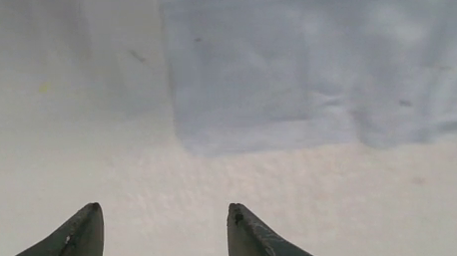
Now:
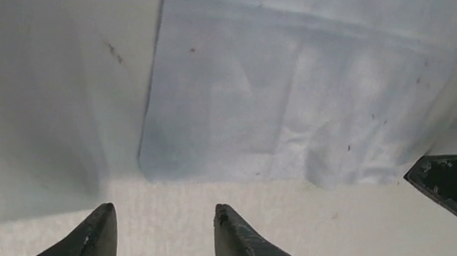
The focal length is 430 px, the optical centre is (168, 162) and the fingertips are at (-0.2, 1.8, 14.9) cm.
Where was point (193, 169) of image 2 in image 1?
[230, 141]
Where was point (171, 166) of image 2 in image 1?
[208, 140]
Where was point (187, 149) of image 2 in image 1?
[218, 124]
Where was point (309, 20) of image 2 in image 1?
out of view
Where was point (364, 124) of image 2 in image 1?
[415, 75]
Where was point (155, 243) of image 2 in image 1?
[214, 211]
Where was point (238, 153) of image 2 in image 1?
[271, 123]
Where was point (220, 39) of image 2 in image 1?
[219, 26]
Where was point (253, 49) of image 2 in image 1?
[255, 27]
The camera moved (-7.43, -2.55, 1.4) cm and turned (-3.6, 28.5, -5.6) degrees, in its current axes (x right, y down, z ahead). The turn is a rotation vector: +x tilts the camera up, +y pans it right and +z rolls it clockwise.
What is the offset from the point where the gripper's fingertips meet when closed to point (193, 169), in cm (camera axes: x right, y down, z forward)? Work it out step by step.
In image 1: (230, 141)
Lens distortion: small
Corrected for the turn = (230, 141) rotated by (3.6, -28.5, 5.6) degrees = (12, 107)
Parallax in x = 12 - 193 = -181 px
Pixels from centre = 12 - 168 = -156 px
Depth = (focal length * move right - pixels from centre * move ahead) / parallax = (430 * (-7.43) - (-156) * 1.4) / (-181) = (-3194.9 - (-218.4)) / (-181) = -2976.5 / (-181) = 16.4 cm
Right of the camera = (x - centre x) * depth / focal length = (193 - 168) * 16.4 / 430 = 1.0 cm
Down from the camera = (y - centre y) * depth / focal length = (169 - 162) * 16.4 / 430 = 0.3 cm
Offset = (right, down, depth) - fingertips = (1.0, 0.3, 16.4) - (-0.2, 1.8, 14.9) = (1.2, -1.5, 1.5) cm
Is that point where the fingertips would close? no
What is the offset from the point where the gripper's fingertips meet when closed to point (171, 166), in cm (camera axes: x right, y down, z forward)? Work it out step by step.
In image 1: (208, 140)
Lens distortion: small
Corrected for the turn = (208, 140) rotated by (3.6, -28.5, 5.6) degrees = (-13, 102)
Parallax in x = -13 - 171 = -184 px
Pixels from centre = -13 - 168 = -181 px
Depth = (focal length * move right - pixels from centre * move ahead) / parallax = (430 * (-7.43) - (-181) * 1.4) / (-184) = (-3194.9 - (-253.4)) / (-184) = -2941.5 / (-184) = 16.0 cm
Right of the camera = (x - centre x) * depth / focal length = (171 - 168) * 16.0 / 430 = 0.1 cm
Down from the camera = (y - centre y) * depth / focal length = (166 - 162) * 16.0 / 430 = 0.1 cm
Offset = (right, down, depth) - fingertips = (0.1, 0.1, 16.0) - (-0.2, 1.8, 14.9) = (0.3, -1.7, 1.1) cm
Is that point where the fingertips would close? no
